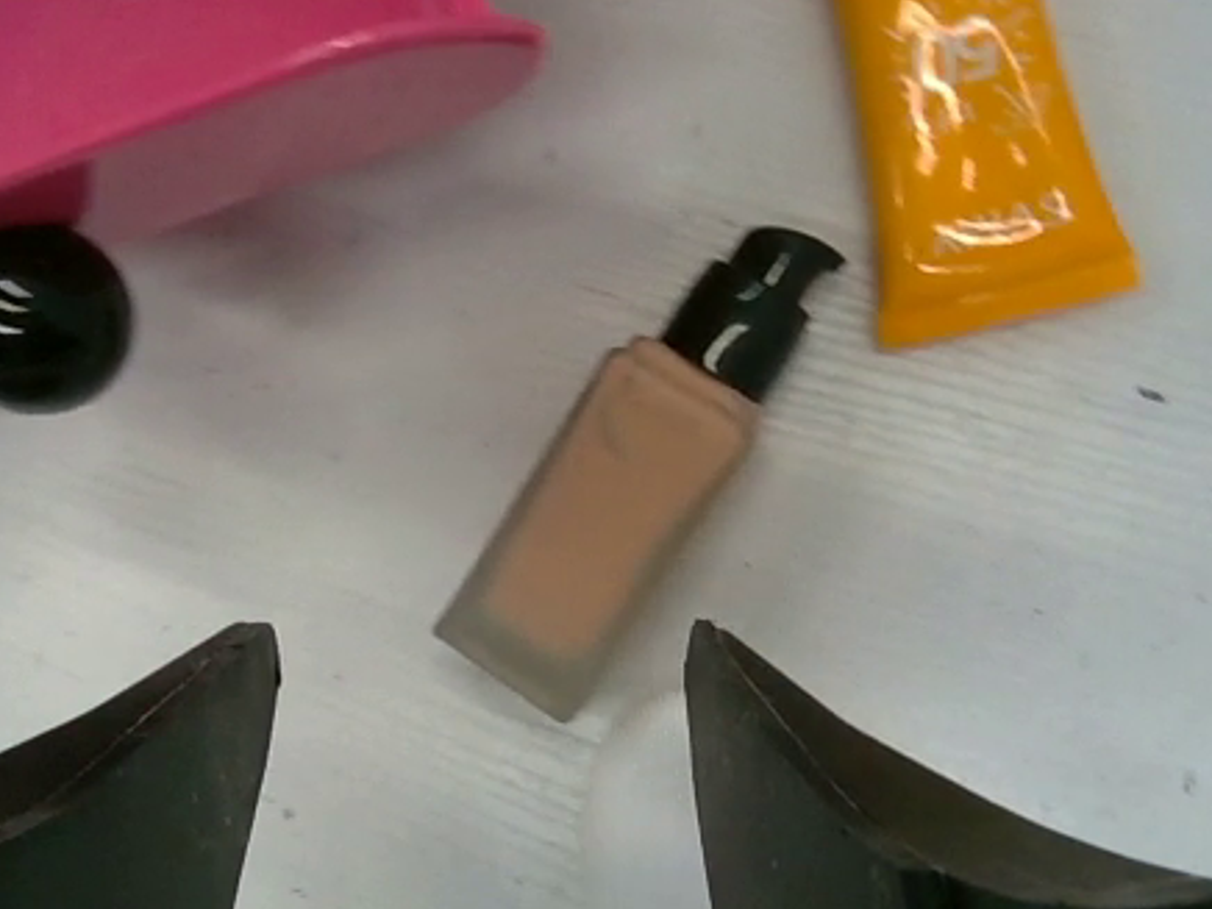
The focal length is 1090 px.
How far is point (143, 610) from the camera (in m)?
0.256
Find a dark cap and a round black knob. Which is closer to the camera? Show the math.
Dark cap: pixel (735, 326), depth ~ 19.5 cm
Round black knob: pixel (31, 312), depth ~ 15.9 cm
Comparison: 15.9 < 19.5
Closer to the camera: round black knob
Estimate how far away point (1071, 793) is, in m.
0.208
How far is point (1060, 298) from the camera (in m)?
0.197
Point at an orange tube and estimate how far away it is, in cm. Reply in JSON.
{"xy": [1002, 229], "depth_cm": 19.4}
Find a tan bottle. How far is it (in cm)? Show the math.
Position in the image: (662, 429)
Edge pixels: (501, 676), (789, 230)
Size in the image = sqrt((789 - 501)**2 + (676 - 230)**2) = 531 px
Physical size ~ 9.7 cm
Distance from the camera = focal length * physical size / size in the image = 1090 * 9.7 / 531 = 19.9 cm
